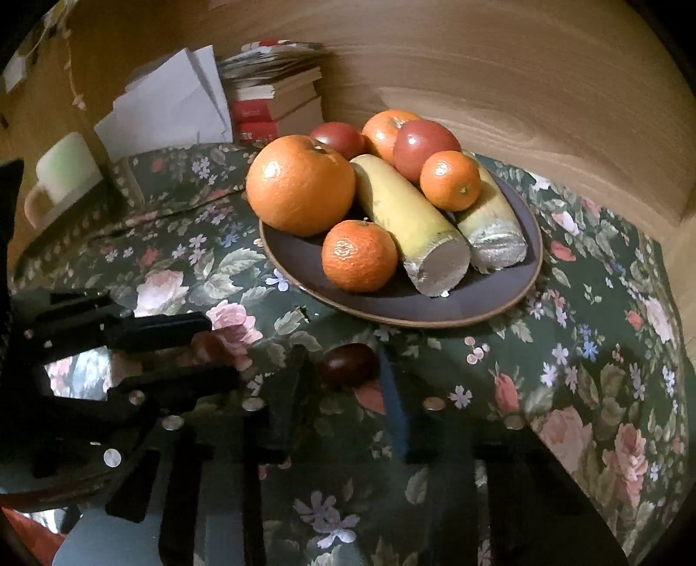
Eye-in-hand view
Would you say the floral cloth located at 172,264 is closer to the viewer than the mandarin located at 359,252, or farther from the viewer?
Answer:
farther
is the mandarin less than 1 cm across
(Y/N)
Answer:
N.
Looking at this image, is the mandarin placed to the right or the left of the floral cloth located at 172,264?
Answer:
right
